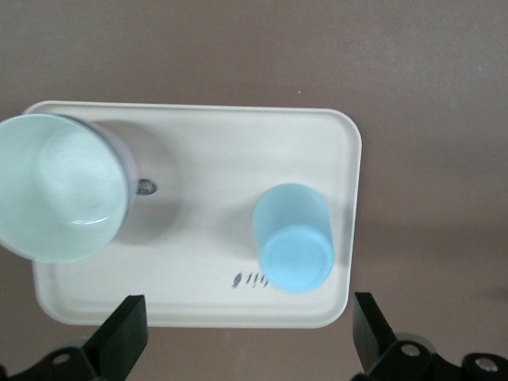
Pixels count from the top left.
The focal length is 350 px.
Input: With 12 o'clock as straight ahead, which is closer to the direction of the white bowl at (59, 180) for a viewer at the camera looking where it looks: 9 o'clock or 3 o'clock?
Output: 9 o'clock
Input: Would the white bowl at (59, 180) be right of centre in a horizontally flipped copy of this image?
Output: Yes
